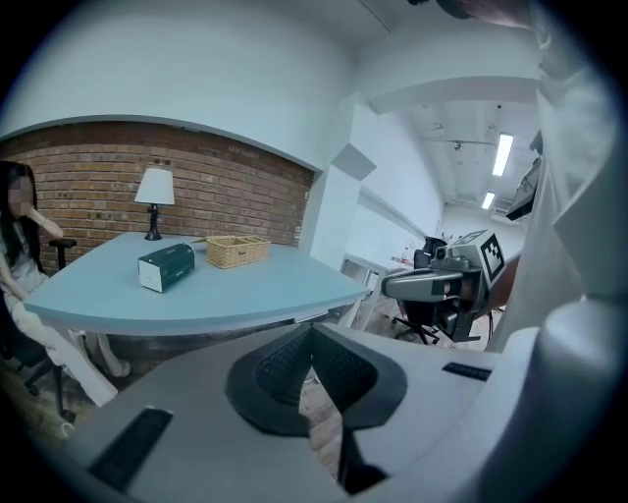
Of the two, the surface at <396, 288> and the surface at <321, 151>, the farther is the surface at <321, 151>.
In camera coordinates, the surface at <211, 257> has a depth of 20 in.
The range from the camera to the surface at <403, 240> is 112 in.
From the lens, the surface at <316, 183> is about 47 in away.
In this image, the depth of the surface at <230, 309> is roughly 12 in.
